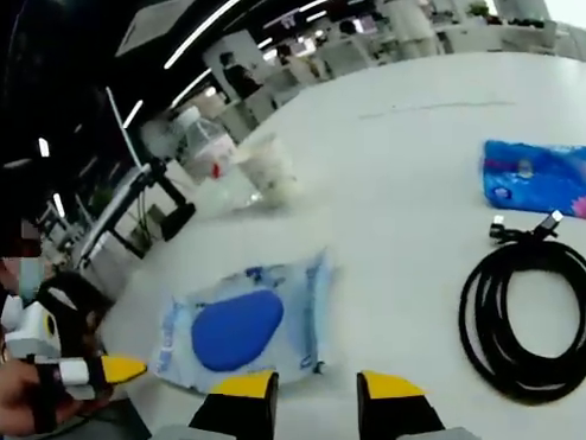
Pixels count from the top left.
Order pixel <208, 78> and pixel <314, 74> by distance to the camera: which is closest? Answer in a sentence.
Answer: The nearer one is pixel <314, 74>.
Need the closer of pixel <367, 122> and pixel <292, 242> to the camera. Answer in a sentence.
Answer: It looks like pixel <292, 242> is nearer.
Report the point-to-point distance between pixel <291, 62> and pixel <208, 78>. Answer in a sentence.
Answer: It's about 2.77 m.
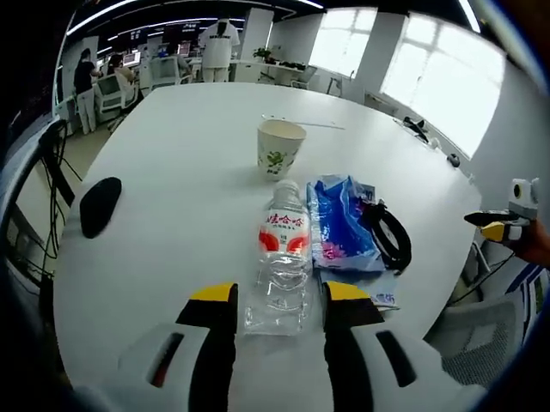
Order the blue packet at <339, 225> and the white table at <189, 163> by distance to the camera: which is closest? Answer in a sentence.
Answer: The nearer one is the blue packet.
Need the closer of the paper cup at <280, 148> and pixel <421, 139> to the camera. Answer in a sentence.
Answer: It looks like the paper cup at <280, 148> is nearer.
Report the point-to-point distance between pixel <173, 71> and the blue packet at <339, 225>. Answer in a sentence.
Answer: It's about 2.59 m.
